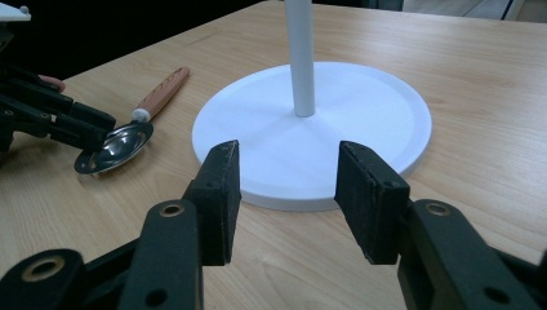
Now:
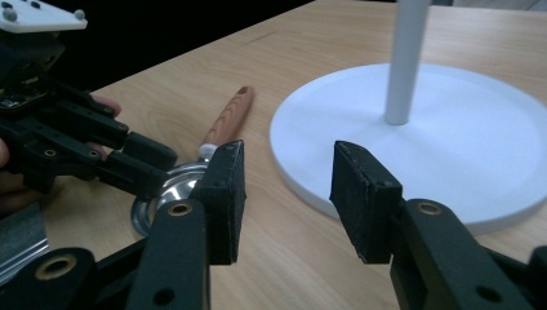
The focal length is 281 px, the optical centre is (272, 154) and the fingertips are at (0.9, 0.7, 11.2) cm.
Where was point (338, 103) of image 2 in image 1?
[259, 99]
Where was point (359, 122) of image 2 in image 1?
[273, 115]
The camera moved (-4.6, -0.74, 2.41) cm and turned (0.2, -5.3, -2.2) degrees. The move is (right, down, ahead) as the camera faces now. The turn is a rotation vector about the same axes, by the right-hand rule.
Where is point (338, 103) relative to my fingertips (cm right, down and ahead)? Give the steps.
Match in image 1: (259, 99)
Lens distortion: small
With the camera's turn undone = (259, 99) rotated by (-0.2, 5.3, 2.2) degrees = (287, 100)
Shift in x = 287 - 338 = -51 px
Pixels from centre = 287 - 272 = 15 px
Depth = (focal length × move right - pixels from centre × move ahead) / shift = (281 × (-4.6) - 15 × 2.41) / (-51) = (-1292.6 - 36.15) / (-51) = -1328.75 / (-51) = 26.1 cm
Right of the camera = (x - centre x) × depth / focal length = (338 - 272) × 26.1 / 281 = 6.1 cm
Down from the camera = (y - centre y) × depth / focal length = (103 - 154) × 26.1 / 281 = -4.7 cm
Offset = (right, down, depth) - fingertips = (6.1, -4.7, 26.1) - (0.9, 0.7, 11.2) = (5.2, -5.4, 14.9) cm
Is that point where the fingertips would close? no
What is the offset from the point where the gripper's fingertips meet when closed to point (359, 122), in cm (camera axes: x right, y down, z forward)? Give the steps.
Match in image 1: (273, 115)
Lens distortion: small
With the camera's turn undone = (273, 115) rotated by (-0.2, 5.3, 2.2) degrees = (301, 116)
Shift in x = 301 - 359 = -58 px
Pixels from centre = 301 - 272 = 29 px
Depth = (focal length × move right - pixels from centre × move ahead) / shift = (281 × (-4.6) - 29 × 2.41) / (-58) = (-1292.6 - 69.89) / (-58) = -1362.49 / (-58) = 23.5 cm
Right of the camera = (x - centre x) × depth / focal length = (359 - 272) × 23.5 / 281 = 7.3 cm
Down from the camera = (y - centre y) × depth / focal length = (122 - 154) × 23.5 / 281 = -2.7 cm
Offset = (right, down, depth) - fingertips = (7.3, -2.7, 23.5) - (0.9, 0.7, 11.2) = (6.4, -3.4, 12.3) cm
Is that point where the fingertips would close? no
